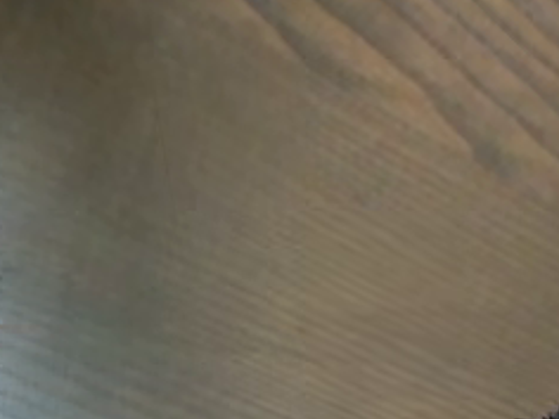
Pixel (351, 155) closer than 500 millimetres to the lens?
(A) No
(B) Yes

B

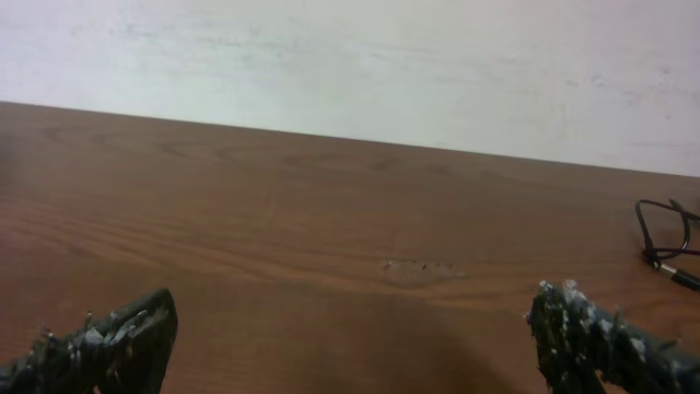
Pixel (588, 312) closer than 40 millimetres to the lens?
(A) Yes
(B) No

B

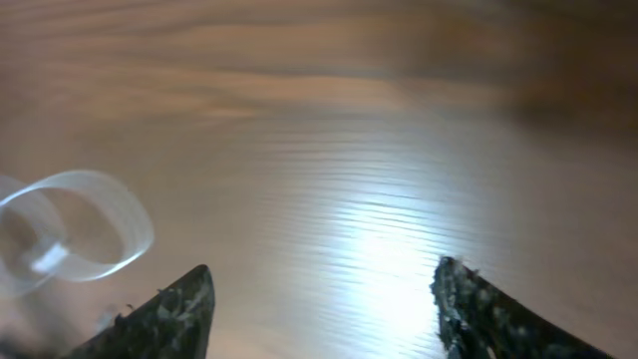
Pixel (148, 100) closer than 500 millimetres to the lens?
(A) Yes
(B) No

A

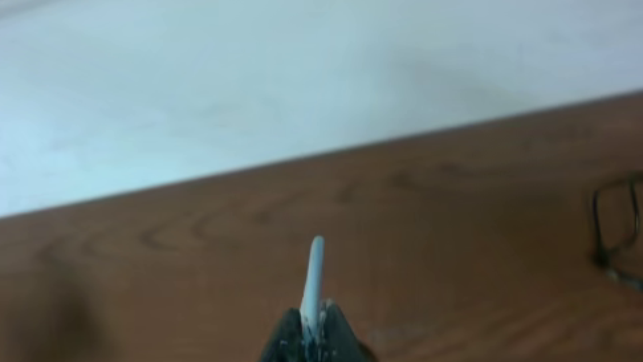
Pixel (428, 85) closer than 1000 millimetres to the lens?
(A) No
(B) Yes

B

